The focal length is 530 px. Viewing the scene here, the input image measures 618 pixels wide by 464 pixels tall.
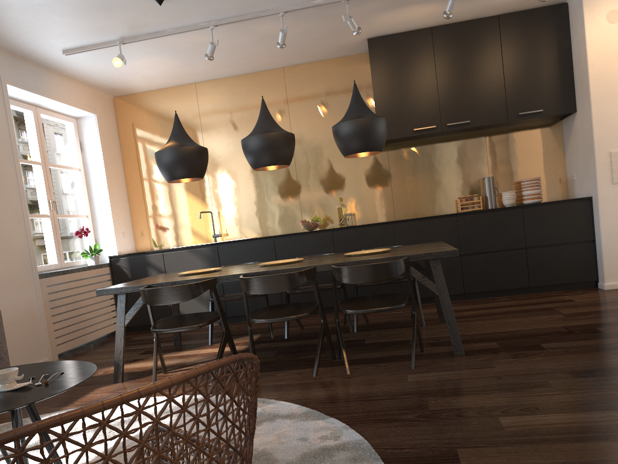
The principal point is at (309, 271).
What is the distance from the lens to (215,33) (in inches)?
192

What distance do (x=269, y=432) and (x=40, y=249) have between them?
162 feet

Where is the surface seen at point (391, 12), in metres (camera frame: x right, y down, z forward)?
(0.76, -2.39, 4.91)

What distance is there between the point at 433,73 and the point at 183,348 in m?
3.67

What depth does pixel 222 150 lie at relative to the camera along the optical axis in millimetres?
6352

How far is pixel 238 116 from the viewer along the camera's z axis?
6278 mm

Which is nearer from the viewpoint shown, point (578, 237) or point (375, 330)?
point (375, 330)

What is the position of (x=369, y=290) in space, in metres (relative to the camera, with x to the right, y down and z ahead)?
(0.62, 0.19, 5.54)

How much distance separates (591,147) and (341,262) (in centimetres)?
307

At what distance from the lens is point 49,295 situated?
194 inches

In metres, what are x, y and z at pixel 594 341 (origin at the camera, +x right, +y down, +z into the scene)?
(1.79, 0.44, 3.35)

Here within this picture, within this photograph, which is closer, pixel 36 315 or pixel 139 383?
pixel 139 383

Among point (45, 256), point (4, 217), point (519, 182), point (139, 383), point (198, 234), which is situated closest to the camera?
point (139, 383)

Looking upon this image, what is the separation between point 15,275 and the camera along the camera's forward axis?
14.8ft

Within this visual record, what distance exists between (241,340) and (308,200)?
7.02 ft

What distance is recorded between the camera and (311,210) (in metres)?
6.26

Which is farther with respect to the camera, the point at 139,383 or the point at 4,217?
the point at 4,217

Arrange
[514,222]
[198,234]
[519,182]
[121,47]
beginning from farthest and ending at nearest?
1. [198,234]
2. [519,182]
3. [514,222]
4. [121,47]

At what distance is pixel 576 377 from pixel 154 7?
3961 mm

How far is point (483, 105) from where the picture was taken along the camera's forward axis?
5.40 metres

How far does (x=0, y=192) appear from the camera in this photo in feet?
14.6

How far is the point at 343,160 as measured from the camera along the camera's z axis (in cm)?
614

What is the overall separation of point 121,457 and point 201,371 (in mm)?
1759
